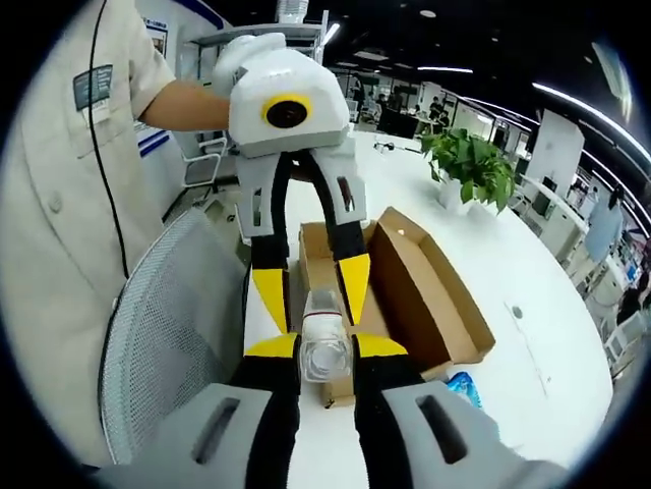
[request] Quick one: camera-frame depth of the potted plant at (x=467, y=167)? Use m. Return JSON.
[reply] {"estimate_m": 0.520}
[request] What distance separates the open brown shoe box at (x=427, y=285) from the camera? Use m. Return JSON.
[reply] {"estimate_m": 0.326}
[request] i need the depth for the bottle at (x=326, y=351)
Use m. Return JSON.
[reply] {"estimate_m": 0.097}
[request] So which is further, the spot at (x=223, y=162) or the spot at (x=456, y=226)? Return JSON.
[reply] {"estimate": "spot at (x=223, y=162)"}
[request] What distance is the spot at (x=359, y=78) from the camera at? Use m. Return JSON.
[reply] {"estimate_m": 4.892}
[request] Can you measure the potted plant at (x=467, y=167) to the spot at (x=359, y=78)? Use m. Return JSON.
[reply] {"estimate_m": 6.279}
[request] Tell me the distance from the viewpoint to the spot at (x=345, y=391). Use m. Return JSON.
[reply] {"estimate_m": 0.239}
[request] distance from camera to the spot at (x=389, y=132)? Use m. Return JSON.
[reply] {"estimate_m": 2.617}
